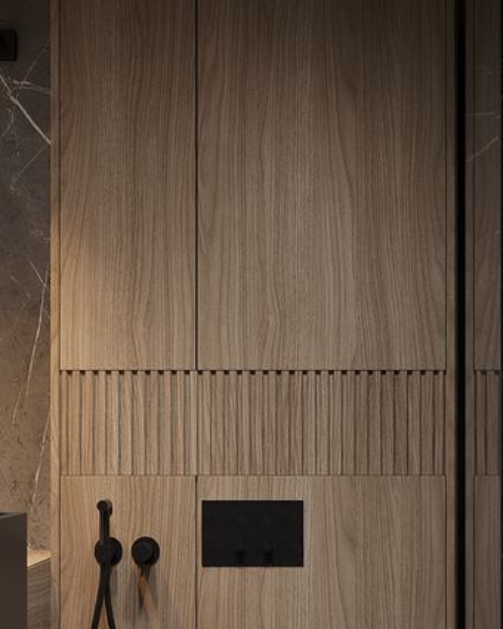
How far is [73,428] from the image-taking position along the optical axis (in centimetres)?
262

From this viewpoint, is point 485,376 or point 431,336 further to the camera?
point 431,336

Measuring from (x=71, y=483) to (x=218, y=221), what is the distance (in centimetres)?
72

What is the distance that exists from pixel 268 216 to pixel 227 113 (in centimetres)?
26

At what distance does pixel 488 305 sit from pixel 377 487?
2.04ft

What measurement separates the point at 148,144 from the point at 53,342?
0.52 meters

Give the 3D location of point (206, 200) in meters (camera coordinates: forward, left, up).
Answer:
(2.65, 0.10, 0.27)

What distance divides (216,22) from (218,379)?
0.85 meters

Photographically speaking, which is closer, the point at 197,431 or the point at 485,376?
the point at 485,376

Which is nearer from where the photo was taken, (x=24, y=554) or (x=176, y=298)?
(x=24, y=554)

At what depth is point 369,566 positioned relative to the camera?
2.53m

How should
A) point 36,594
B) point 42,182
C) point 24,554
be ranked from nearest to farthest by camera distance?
point 24,554
point 36,594
point 42,182

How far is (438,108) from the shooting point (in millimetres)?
2629

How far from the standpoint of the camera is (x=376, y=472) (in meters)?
2.56

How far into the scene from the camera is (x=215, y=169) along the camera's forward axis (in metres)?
2.65

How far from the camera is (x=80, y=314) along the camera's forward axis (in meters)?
2.65

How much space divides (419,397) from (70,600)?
96cm

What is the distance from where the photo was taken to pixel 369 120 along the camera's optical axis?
2639 mm

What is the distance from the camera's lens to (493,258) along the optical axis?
81.3 inches

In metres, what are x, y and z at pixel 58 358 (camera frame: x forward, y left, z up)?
(2.64, 0.46, -0.11)

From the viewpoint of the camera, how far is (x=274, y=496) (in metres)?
2.56

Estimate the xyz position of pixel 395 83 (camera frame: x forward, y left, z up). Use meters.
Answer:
(2.64, -0.35, 0.55)

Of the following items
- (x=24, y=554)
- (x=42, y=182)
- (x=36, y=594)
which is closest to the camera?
(x=24, y=554)
